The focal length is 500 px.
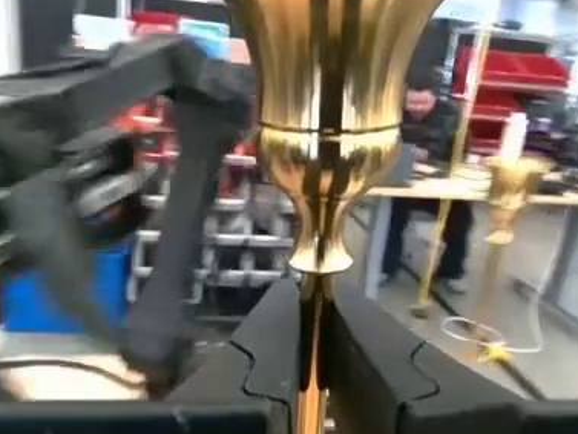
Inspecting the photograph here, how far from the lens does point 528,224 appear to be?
4.37m

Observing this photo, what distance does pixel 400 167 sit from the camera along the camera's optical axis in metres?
2.20

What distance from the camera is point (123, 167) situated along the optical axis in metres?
0.24

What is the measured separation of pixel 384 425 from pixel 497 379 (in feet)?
8.15

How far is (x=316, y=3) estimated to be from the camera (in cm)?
7.6

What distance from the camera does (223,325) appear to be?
2163 millimetres

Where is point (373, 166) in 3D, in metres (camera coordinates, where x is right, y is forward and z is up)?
(0.015, 0.088, 0.009)

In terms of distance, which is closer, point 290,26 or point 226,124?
point 290,26

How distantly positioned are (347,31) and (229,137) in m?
0.44

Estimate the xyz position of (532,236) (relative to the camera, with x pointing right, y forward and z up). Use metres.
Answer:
(1.925, 4.065, -0.158)

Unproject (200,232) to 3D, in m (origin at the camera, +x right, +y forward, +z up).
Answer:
(-0.093, 0.514, -0.016)

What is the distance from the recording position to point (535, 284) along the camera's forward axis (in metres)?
3.17

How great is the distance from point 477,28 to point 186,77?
514.7 centimetres

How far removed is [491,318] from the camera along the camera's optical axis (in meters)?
2.81

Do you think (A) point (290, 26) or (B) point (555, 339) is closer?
(A) point (290, 26)

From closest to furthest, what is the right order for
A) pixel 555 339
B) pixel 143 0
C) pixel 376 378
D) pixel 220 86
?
pixel 376 378, pixel 220 86, pixel 555 339, pixel 143 0

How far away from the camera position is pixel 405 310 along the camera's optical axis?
2.72m

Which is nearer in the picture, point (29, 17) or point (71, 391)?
point (71, 391)

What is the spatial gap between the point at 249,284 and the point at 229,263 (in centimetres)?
13.5

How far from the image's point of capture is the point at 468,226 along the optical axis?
293.8cm

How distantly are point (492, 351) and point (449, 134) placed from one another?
3.534 feet

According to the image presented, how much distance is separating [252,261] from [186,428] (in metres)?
2.22

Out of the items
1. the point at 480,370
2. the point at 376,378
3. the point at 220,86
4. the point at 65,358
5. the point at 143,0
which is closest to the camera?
the point at 376,378
